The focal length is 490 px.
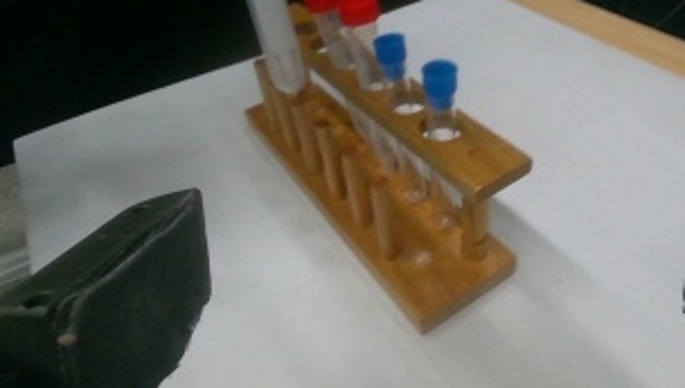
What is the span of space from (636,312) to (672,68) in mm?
307

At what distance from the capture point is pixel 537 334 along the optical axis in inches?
9.68

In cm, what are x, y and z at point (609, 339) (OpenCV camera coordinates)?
(13.6, 7.4, 23.7)

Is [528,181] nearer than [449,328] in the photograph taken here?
No

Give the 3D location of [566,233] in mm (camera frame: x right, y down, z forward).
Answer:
(138, 24, 289)

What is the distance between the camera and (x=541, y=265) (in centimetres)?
27.6

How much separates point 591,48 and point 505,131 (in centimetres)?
16.1

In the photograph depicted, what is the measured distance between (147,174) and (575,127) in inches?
12.95

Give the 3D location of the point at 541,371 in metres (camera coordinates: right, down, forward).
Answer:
(0.098, 0.087, 0.232)

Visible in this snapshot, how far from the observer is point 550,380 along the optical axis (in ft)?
0.748

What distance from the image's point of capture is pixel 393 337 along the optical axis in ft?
0.847

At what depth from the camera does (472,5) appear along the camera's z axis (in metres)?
0.538

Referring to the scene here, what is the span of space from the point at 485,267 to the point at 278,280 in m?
0.121

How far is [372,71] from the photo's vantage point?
271 millimetres

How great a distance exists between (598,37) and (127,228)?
0.545m

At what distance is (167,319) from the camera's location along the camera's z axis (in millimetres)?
78

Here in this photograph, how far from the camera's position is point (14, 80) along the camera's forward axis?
1.152 m

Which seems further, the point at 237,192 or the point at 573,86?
the point at 573,86

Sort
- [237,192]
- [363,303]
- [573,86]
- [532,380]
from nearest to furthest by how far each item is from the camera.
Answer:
[532,380] → [363,303] → [237,192] → [573,86]

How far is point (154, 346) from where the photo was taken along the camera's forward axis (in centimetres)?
7.4

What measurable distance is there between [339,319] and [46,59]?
1.138m

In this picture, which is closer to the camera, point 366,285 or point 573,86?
point 366,285

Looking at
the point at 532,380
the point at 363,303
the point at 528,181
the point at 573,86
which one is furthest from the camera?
the point at 573,86
